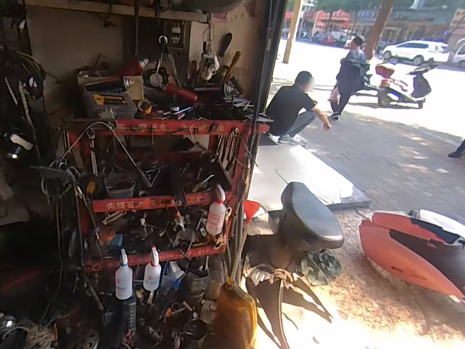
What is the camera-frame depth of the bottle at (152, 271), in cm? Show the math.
Edges: (155, 246), (148, 291)
Physical size across the line of sight ~ 21.2 cm
Size in the image = sqrt((155 - 148)**2 + (291 - 246)**2) = 46 px
Focal length ~ 270 px
Distance from the camera = focal length * physical size / size in the image = 270 * 21.2 / 46 = 124.4 cm
